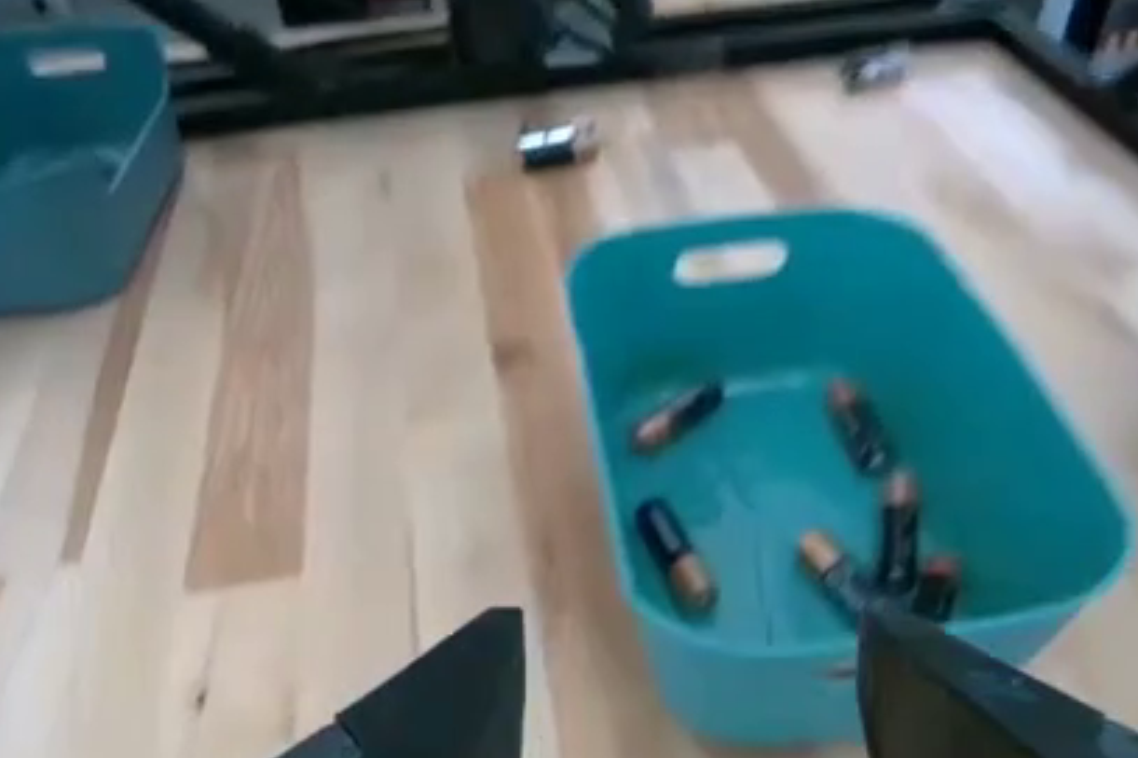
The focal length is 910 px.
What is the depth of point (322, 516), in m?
0.38
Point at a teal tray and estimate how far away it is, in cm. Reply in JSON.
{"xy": [851, 306], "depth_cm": 38.6}
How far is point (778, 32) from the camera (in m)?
0.66
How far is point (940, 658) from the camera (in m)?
0.09
